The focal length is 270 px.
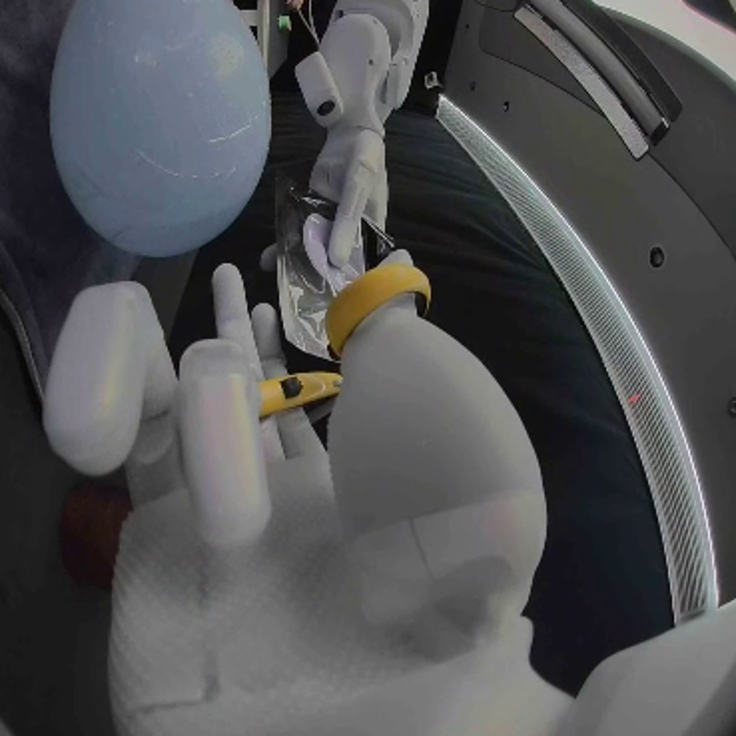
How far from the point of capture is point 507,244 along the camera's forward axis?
1.381m

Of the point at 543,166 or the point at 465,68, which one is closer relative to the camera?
the point at 543,166

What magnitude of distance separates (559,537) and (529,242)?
4.567 feet

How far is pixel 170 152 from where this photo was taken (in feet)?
0.319

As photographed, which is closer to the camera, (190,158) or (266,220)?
(190,158)

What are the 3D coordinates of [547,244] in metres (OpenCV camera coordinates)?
(1.138, -0.583, 1.400)

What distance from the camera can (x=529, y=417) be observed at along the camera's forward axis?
0.863 meters

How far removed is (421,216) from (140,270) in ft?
4.216

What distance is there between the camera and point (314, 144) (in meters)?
1.396

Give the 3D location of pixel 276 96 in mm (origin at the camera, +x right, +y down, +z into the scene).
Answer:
(-799, -1958, 1811)

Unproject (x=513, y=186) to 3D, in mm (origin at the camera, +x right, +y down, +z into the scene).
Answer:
(1069, -1003, 1586)

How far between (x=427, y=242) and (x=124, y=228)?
1219 millimetres

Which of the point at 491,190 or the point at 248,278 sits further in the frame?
the point at 491,190

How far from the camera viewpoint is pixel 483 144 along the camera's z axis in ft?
5.892

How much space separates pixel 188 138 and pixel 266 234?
3.134 feet

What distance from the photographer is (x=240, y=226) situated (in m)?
0.935

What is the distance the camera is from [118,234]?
0.112 metres

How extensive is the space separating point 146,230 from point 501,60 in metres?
2.483

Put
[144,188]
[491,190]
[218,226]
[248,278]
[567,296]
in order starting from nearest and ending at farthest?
[144,188], [218,226], [248,278], [567,296], [491,190]

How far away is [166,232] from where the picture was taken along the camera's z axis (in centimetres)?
13.2

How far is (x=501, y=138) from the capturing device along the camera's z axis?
1611 millimetres

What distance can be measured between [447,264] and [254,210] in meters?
0.878

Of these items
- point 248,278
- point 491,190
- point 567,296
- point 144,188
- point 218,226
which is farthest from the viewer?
point 491,190
